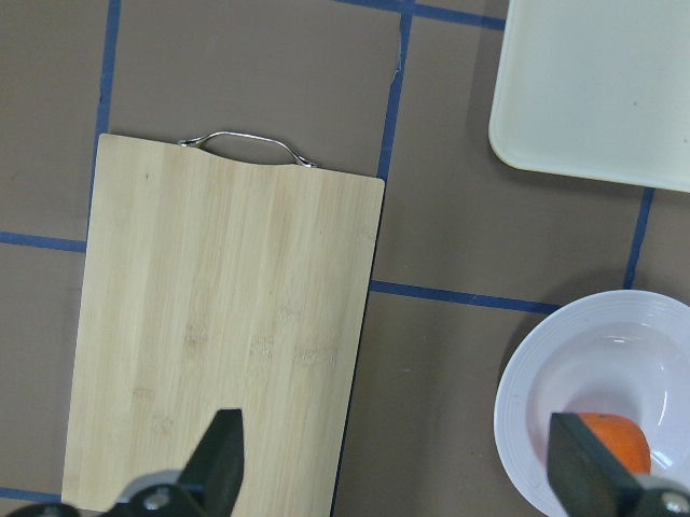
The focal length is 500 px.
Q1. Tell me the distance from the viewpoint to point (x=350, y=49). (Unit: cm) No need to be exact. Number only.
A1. 43

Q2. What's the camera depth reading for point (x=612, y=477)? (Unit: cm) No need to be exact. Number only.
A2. 11

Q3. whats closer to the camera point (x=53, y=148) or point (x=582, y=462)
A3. point (x=582, y=462)

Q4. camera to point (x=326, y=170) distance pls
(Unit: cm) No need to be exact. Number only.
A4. 43

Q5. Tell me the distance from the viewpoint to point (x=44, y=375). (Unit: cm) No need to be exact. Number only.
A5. 45

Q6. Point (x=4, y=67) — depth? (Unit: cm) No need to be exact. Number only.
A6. 42

